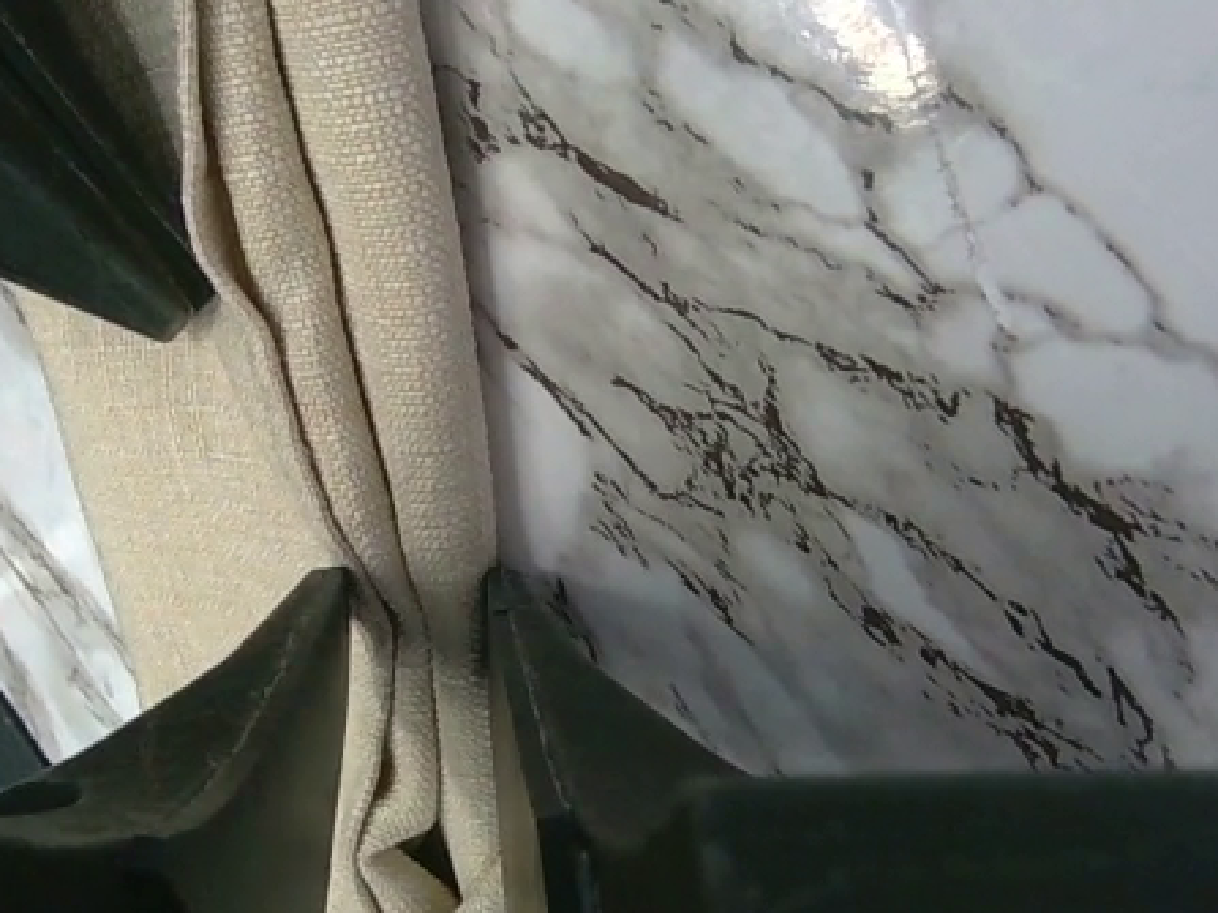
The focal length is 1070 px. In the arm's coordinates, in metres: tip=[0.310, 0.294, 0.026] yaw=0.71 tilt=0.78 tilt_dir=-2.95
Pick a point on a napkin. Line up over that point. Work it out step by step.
Napkin: pixel (317, 148)
Where the gripper would land: (416, 594)
Gap right in the picture ≈ -0.010 m
Gap up in the picture ≈ 0.060 m
Picture right, in the arm's axes = (cos(yaw), sin(yaw)) = (cos(0.71), sin(0.71)) = (0.758, 0.652)
Picture up, in the arm's axes = (-sin(yaw), cos(yaw)) = (-0.652, 0.758)
Move = gap right * picture right + gap up * picture up = -0.010 * (0.758, 0.652) + 0.060 * (-0.652, 0.758) = (-0.047, 0.039) m
Target = tip + move = (0.310, 0.294) + (-0.047, 0.039) = (0.263, 0.333) m
Distance to move = sqrt((-0.047)^2 + 0.039^2) = 0.061 m
Already lined up (within 0.02 m)? 0.061 >= 0.02, so no
